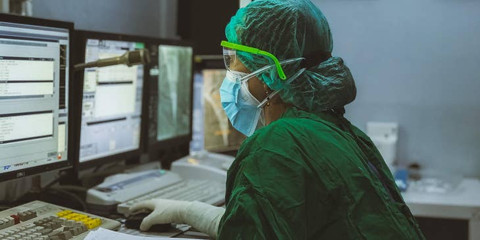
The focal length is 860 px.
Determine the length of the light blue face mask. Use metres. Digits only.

0.20

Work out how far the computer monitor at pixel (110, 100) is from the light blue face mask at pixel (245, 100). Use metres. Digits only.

0.51

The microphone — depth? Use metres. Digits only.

2.01

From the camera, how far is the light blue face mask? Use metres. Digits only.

1.83

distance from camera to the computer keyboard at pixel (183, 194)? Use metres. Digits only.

2.14

